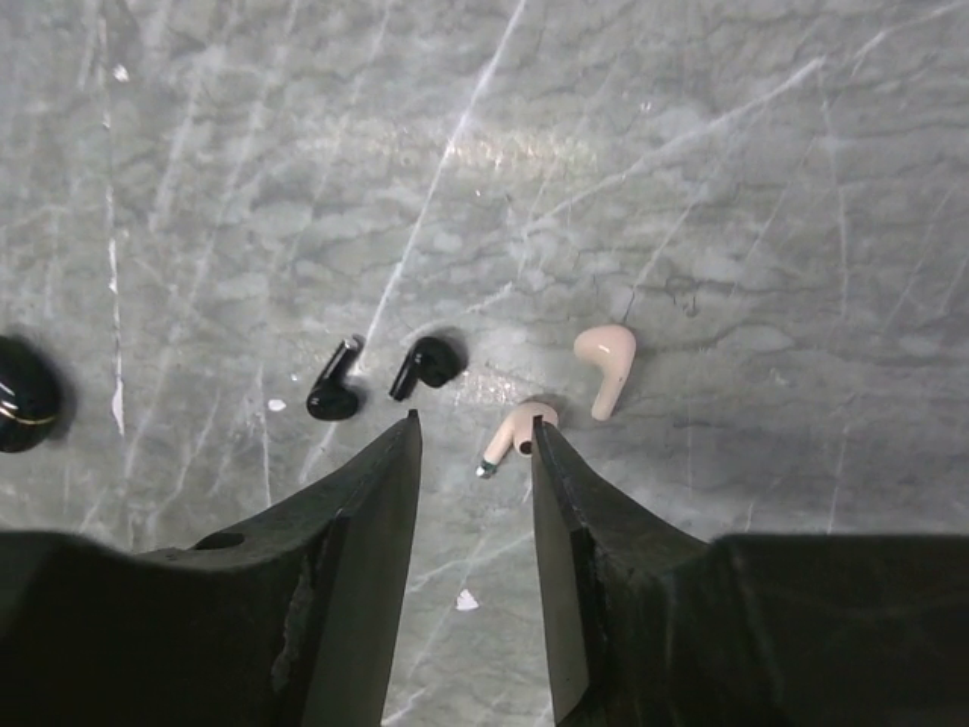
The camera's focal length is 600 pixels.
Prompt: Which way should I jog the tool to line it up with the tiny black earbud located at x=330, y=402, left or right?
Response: left

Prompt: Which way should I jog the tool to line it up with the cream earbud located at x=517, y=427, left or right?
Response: right

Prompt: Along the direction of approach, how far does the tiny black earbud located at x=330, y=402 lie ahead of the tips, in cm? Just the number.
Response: 4.5

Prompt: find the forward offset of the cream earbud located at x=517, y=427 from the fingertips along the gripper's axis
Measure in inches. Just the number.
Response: 1.2

